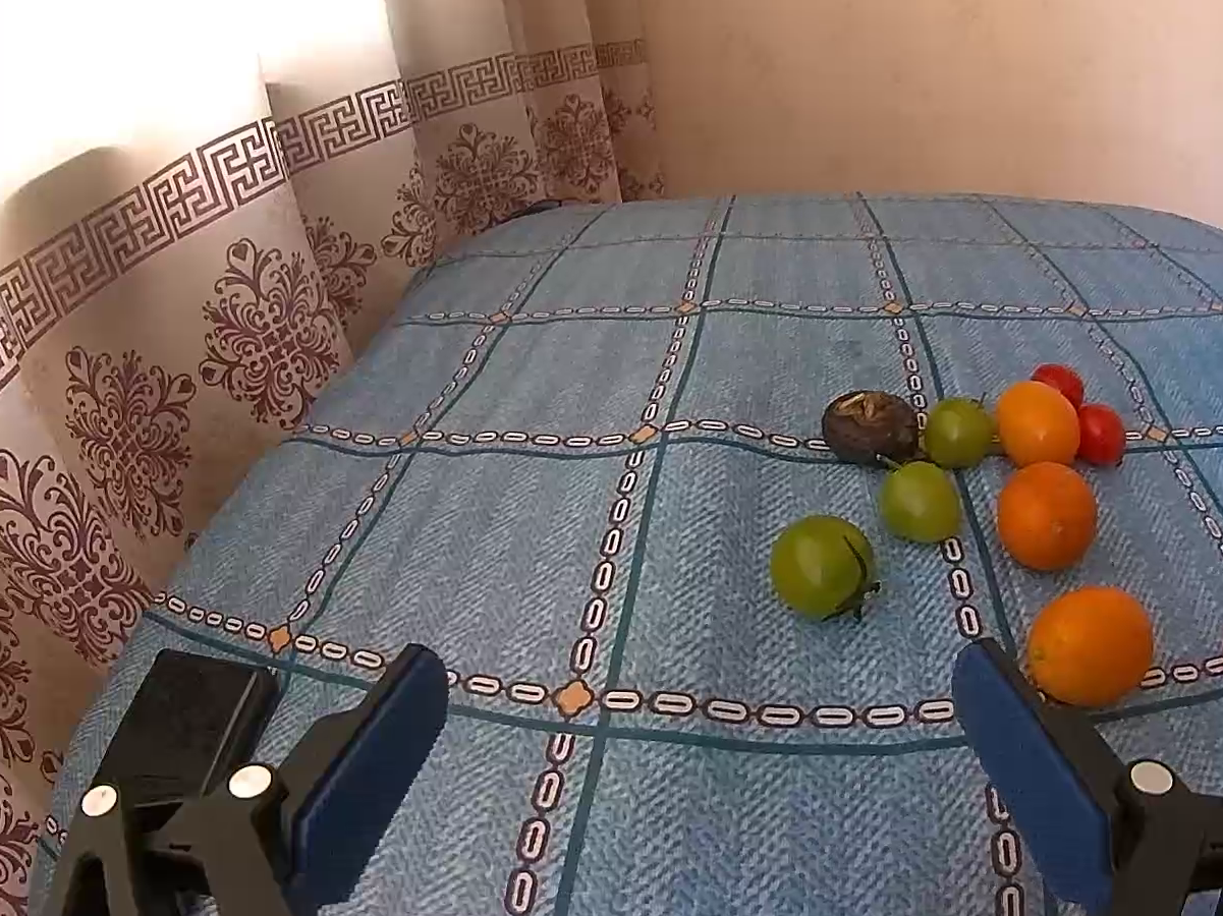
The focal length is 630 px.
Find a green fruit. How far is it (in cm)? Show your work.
Position in the image: (820, 566)
Edge pixels: (770, 571), (874, 561)
Size in the image = sqrt((874 - 770)^2 + (571 - 561)^2) = 104 px
True size: about 3.2 cm
Distance from the camera = focal length * true size / size in the image = 630 * 3.2 / 104 = 19.4 cm
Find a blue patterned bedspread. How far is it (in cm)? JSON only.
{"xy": [702, 832], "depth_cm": 14.6}
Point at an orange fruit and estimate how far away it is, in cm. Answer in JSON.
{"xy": [1047, 506], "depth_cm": 18.8}
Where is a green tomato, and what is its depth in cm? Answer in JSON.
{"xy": [956, 437], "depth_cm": 23.9}
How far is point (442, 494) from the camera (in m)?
0.26
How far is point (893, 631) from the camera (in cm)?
19.2
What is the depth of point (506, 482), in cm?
26.4
